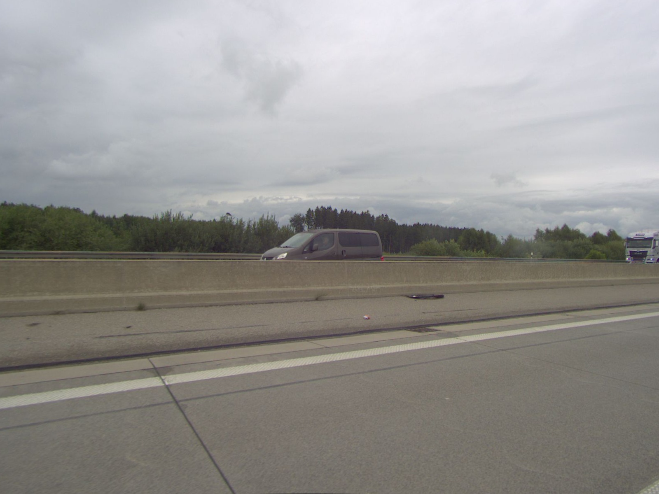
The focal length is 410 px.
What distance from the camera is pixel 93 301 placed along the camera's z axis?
276 inches

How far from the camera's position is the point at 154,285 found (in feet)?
24.9

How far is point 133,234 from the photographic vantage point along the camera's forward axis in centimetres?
4350

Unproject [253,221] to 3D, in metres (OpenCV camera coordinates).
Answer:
(-10.25, -3.31, 54.06)

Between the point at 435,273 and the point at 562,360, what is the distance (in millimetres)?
6188

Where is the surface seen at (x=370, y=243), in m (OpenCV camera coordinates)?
(1.42, -0.13, 14.36)

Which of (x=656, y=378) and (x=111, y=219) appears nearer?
(x=656, y=378)

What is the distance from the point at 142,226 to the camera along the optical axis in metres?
43.5

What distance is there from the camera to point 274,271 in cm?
904

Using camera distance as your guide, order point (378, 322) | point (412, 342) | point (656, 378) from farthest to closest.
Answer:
1. point (378, 322)
2. point (412, 342)
3. point (656, 378)

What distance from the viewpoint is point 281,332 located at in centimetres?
690

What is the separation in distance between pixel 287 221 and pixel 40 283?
5096 cm

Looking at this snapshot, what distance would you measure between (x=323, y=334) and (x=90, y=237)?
130 feet

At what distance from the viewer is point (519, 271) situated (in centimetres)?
1404

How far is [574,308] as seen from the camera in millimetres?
11321

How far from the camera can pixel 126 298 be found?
287 inches

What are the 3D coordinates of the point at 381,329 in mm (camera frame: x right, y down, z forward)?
(956, 1475, 7569)

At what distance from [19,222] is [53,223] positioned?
5.33 m

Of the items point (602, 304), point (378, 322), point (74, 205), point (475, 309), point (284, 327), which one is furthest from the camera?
point (74, 205)

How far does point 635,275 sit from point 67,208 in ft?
159

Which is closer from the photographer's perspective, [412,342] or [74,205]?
[412,342]

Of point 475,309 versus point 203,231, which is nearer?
point 475,309

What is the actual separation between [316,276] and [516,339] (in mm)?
4439
